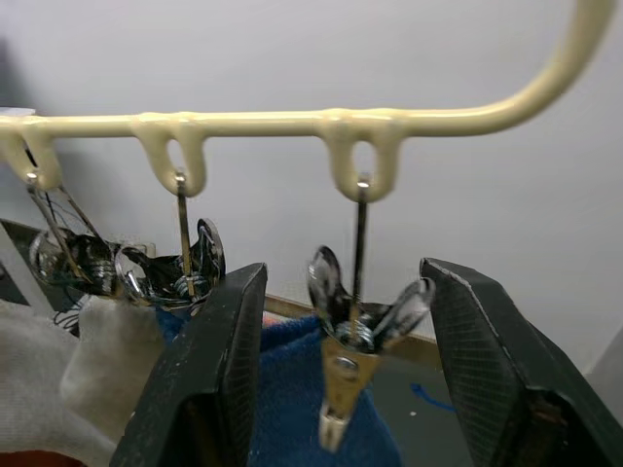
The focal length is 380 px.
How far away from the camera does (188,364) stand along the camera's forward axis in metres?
0.064

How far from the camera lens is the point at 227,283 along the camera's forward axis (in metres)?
0.086

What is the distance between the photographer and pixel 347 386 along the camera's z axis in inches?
4.42

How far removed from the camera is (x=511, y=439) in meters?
0.063

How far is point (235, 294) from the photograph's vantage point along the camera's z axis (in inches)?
3.16

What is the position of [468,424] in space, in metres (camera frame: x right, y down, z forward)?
(0.031, 0.038, 0.075)

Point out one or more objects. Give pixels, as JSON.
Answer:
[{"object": "clip hanger", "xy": [292, 124]}]

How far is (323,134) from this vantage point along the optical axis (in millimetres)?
100

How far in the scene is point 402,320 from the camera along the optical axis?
0.101 m

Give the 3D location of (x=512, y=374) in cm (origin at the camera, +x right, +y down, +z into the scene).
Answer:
(3.3, 2.3, 6.2)

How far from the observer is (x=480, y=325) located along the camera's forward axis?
0.072 metres

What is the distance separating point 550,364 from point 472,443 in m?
0.024
